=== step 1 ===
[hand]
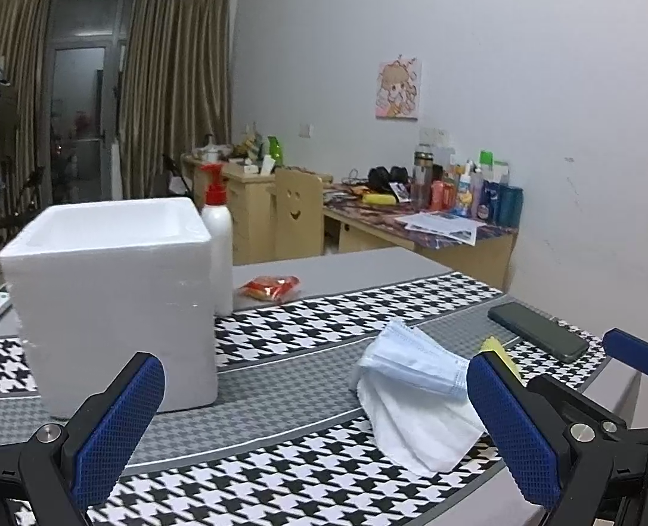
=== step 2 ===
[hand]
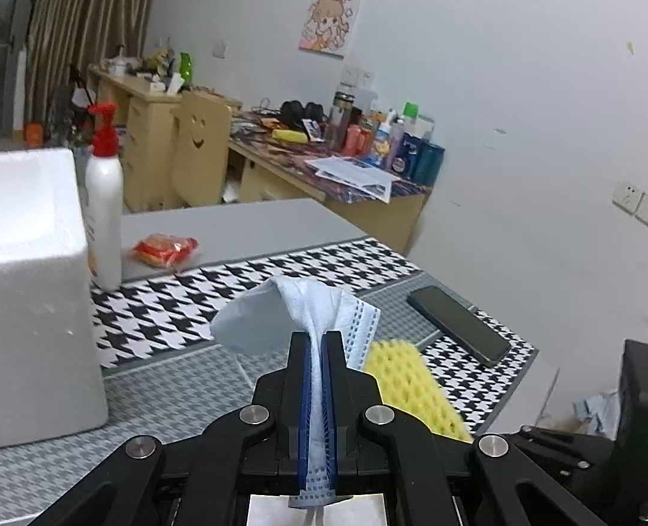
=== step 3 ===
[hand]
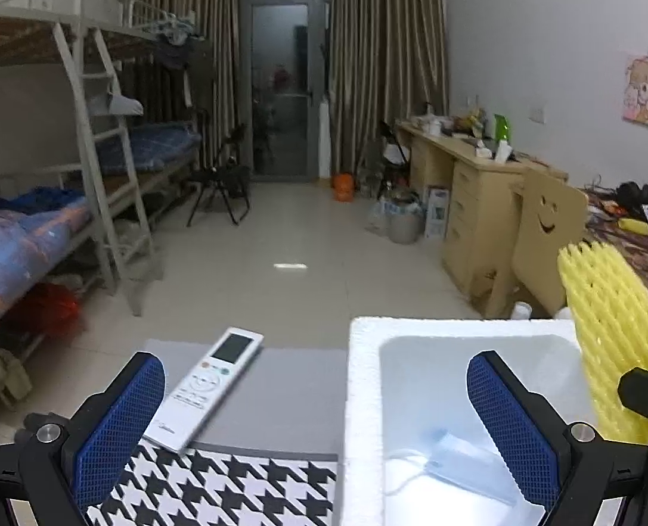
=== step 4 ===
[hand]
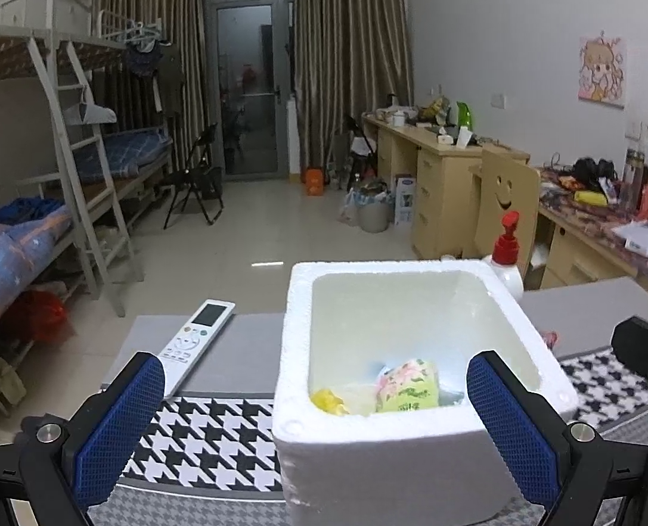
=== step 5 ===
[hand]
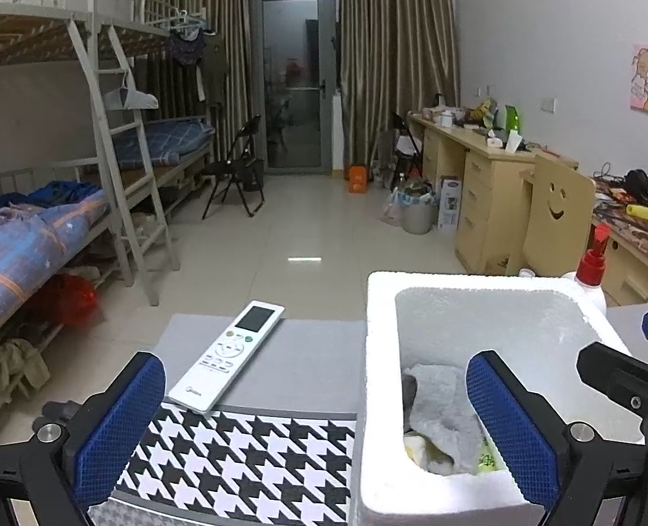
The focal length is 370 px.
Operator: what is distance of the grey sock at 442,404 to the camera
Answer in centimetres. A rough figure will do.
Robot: 25 cm
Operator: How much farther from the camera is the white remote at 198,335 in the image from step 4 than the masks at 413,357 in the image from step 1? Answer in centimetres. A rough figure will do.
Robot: 17 cm
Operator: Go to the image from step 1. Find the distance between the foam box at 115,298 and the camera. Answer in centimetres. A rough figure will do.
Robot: 24 cm
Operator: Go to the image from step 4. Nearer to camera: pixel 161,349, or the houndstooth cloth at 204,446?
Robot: The houndstooth cloth at 204,446
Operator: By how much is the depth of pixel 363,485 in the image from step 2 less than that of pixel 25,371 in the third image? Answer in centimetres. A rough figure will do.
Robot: 101 cm
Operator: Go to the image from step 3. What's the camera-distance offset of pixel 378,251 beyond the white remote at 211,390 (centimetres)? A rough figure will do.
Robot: 206 cm
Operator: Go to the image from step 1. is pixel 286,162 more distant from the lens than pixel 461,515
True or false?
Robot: True
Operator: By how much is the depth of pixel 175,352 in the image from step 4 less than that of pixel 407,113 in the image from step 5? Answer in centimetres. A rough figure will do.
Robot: 299 cm
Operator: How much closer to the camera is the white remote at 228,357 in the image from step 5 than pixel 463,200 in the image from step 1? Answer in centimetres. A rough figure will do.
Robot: 90 cm
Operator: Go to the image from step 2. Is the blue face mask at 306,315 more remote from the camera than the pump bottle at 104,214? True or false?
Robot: False
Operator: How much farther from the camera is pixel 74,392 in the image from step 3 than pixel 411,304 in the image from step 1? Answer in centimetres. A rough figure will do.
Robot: 61 cm
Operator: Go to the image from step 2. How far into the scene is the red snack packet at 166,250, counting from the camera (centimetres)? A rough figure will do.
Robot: 42 cm
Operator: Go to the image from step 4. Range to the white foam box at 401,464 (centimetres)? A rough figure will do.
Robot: 17 cm
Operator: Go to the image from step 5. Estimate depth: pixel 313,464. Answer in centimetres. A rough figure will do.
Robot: 29 cm
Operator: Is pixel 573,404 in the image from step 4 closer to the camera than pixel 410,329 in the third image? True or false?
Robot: True
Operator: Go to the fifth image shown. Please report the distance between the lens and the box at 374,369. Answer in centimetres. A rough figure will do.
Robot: 18 cm
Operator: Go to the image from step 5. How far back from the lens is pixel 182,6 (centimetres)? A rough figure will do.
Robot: 285 cm
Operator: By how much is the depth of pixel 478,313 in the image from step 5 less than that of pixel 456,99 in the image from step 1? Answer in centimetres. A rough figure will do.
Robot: 111 cm
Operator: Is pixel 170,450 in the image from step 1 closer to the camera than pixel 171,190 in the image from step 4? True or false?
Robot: True
